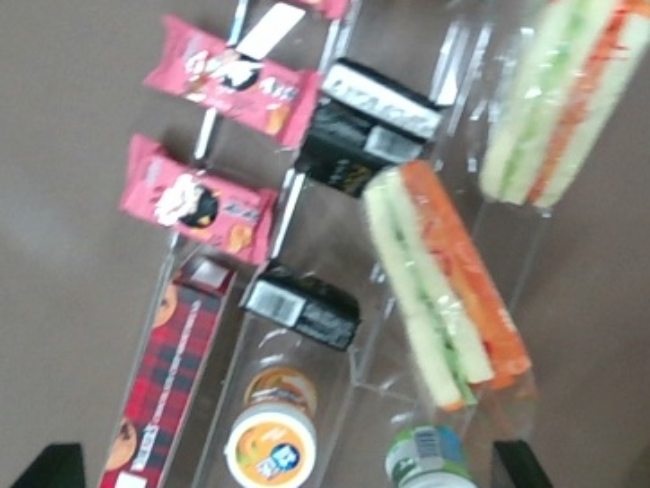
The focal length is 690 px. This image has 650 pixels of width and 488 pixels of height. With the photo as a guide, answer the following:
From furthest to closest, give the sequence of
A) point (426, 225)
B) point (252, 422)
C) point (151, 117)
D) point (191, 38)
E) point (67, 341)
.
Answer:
point (67, 341) → point (151, 117) → point (191, 38) → point (252, 422) → point (426, 225)

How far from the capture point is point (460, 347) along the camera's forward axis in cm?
34.0

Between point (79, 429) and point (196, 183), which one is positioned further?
point (79, 429)

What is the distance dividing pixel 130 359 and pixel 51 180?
6.57 inches

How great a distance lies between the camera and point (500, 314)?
0.347 meters

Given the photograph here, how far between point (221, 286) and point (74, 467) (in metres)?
0.361

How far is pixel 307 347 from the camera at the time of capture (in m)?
0.573

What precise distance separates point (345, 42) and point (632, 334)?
344 millimetres

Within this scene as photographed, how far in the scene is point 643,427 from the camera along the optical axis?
0.600 metres

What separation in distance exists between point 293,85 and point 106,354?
29.0cm

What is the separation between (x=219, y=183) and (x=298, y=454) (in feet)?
0.651

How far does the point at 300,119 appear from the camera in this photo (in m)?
0.506

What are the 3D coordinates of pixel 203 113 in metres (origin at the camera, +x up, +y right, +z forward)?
(0.107, -0.099, 0.563)

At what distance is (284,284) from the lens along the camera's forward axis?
442 millimetres

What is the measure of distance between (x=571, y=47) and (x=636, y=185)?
0.291 metres

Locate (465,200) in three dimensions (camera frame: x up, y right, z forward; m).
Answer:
(0.037, 0.116, 0.565)

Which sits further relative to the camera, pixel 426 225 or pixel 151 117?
pixel 151 117

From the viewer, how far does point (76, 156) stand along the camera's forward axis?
1.884 feet

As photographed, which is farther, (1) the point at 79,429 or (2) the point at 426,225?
(1) the point at 79,429

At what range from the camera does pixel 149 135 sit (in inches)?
22.37

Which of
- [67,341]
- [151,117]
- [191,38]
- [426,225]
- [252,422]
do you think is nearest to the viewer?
[426,225]

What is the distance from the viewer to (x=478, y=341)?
34.1 cm

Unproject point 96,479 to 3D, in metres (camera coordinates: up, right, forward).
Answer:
(-0.210, -0.204, 0.627)
